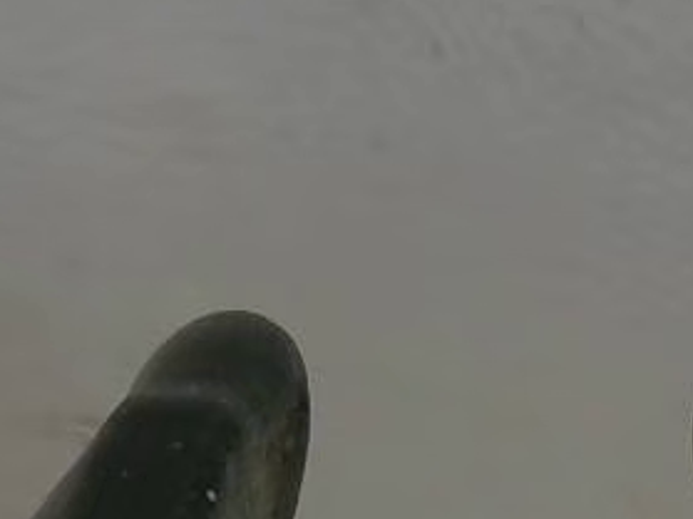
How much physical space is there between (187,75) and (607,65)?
0.330 ft

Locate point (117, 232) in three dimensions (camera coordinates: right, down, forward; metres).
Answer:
(-0.059, -0.007, 0.272)

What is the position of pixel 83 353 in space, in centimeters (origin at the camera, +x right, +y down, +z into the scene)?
(-7.4, 2.7, 29.2)

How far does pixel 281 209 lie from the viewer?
26.3cm

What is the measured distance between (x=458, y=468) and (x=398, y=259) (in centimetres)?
7.1

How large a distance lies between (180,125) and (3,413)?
11.1cm

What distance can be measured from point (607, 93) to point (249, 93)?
0.086m

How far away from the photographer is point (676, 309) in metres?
0.264

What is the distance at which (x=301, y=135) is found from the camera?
0.829 ft

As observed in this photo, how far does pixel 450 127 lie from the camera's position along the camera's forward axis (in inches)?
9.75

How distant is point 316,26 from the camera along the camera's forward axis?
240 mm

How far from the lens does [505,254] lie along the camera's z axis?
0.262 metres

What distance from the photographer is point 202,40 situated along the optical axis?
0.245 m

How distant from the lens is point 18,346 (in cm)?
29.4

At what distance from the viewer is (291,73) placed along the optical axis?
246 mm

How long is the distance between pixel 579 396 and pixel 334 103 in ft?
0.352

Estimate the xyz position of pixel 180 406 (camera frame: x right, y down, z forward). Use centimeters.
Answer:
(-1.2, 1.1, 7.6)

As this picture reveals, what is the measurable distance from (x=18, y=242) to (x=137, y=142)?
46mm
